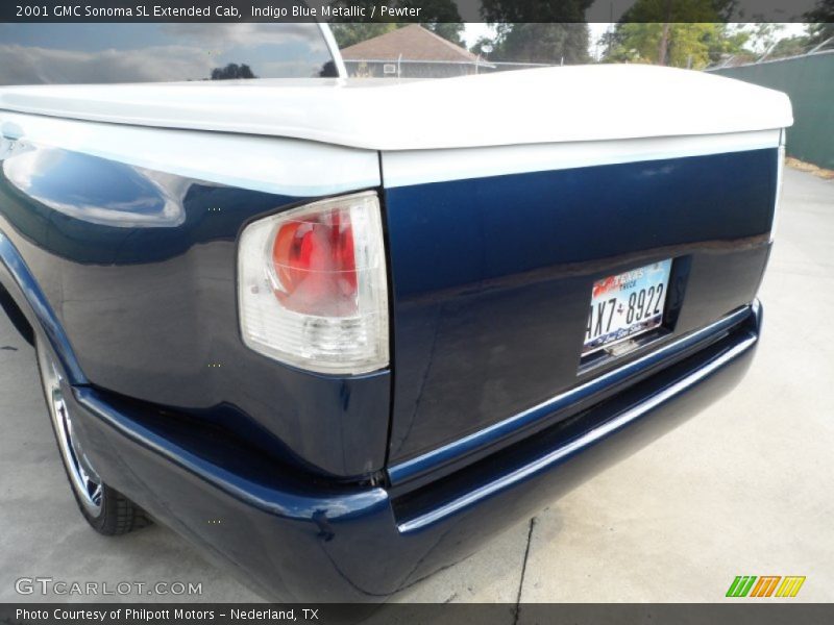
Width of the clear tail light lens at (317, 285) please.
It measures about 29 cm.
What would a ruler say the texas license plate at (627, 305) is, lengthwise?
Approximately 31 cm.
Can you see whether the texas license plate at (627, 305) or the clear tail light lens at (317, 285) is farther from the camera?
The texas license plate, it's more distant.
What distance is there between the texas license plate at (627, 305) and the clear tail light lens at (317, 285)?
roughly 91 cm
